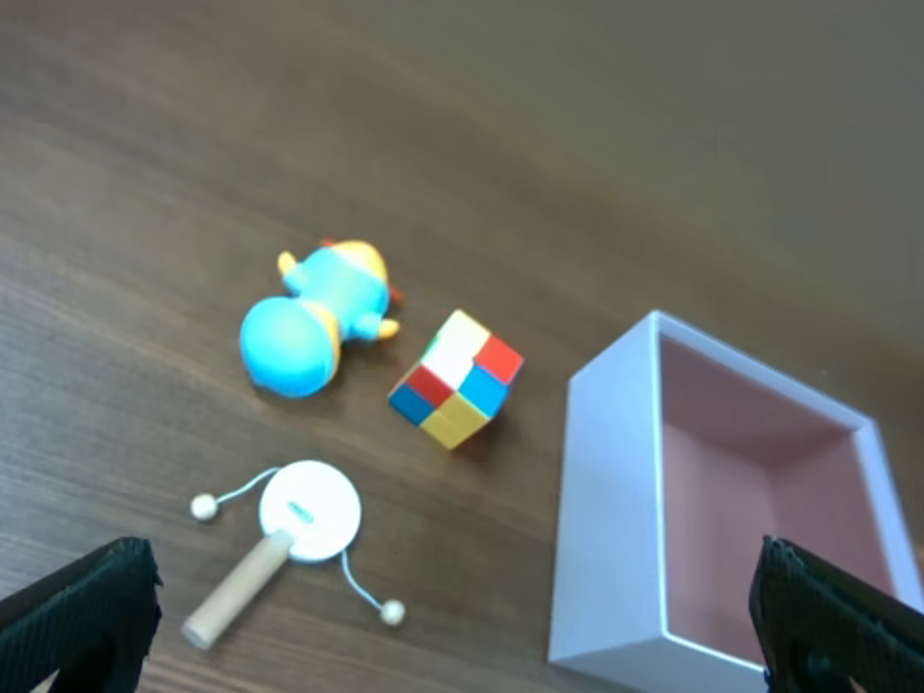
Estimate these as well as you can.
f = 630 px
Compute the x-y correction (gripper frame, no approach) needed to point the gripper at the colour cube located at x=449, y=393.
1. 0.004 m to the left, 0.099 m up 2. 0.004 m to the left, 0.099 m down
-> 2
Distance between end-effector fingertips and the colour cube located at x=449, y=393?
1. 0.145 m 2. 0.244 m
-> 2
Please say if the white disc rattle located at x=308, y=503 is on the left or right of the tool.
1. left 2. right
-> 1
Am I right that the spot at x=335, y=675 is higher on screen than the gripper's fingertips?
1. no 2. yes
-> 1
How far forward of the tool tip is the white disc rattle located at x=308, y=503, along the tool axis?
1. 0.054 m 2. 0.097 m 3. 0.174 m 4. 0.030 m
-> 3
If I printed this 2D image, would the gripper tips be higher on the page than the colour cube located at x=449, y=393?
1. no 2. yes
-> 1
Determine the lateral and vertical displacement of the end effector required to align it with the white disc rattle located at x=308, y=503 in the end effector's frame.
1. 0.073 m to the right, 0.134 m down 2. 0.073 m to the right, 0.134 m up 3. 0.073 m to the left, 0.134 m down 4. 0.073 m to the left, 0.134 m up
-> 3
